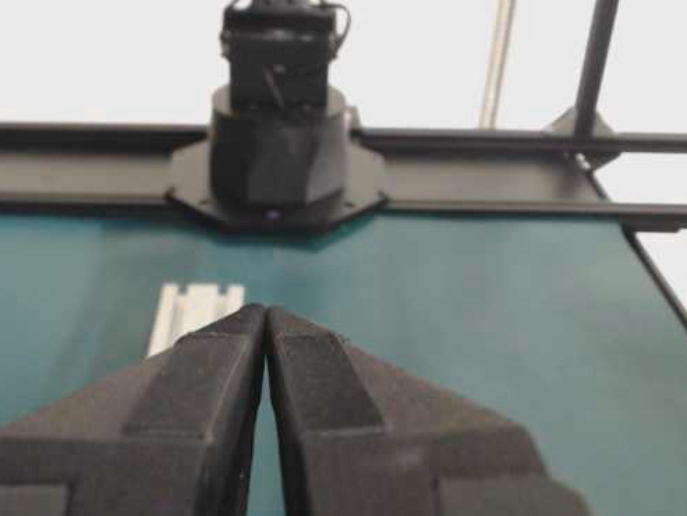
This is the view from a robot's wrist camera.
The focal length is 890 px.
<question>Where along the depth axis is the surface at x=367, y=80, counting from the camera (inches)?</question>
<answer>45.0 in.</answer>
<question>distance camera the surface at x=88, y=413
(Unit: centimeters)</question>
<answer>10.2 cm.</answer>
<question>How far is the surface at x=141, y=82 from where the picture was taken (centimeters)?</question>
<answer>111.2 cm.</answer>
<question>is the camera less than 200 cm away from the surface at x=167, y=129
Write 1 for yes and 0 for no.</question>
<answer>1</answer>
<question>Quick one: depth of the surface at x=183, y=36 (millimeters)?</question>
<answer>1086 mm.</answer>
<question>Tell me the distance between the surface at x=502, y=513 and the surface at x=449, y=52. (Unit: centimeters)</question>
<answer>109.7 cm.</answer>
